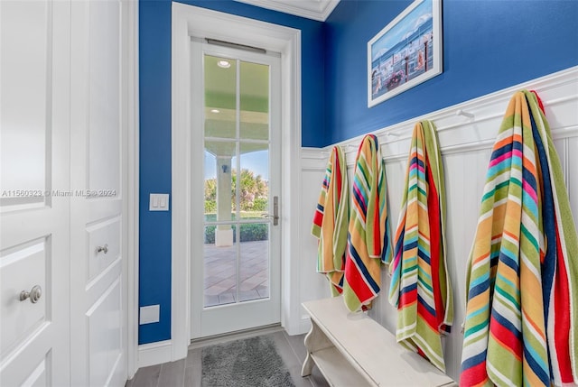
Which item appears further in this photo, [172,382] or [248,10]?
[248,10]

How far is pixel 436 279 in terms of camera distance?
1.04 m

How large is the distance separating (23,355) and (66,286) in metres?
0.25

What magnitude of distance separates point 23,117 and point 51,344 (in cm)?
64

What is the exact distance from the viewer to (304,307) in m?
1.57

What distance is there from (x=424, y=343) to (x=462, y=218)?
1.71ft

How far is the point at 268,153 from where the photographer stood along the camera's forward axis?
6.97ft

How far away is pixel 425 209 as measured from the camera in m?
1.05

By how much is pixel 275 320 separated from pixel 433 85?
2.00 meters

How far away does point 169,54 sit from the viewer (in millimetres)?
1701

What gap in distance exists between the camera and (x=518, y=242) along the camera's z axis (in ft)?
2.41

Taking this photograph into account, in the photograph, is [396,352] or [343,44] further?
[343,44]

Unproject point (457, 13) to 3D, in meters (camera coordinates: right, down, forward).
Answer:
(0.69, -0.73, 1.03)

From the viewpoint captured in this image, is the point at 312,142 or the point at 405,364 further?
the point at 312,142

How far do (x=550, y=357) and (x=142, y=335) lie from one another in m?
1.99

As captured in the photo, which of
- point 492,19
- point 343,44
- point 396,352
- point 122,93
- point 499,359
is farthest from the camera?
point 343,44

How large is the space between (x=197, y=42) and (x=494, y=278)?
7.41ft

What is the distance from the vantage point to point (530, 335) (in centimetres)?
69

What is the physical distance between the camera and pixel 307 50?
2.05 m

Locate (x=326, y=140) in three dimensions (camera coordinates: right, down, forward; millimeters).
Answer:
(309, -439, 2084)

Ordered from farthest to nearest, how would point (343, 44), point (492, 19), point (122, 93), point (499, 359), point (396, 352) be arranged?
point (343, 44)
point (122, 93)
point (396, 352)
point (492, 19)
point (499, 359)

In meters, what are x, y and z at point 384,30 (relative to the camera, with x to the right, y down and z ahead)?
(0.53, -0.91, 1.41)

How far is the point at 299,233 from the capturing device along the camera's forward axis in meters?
2.01
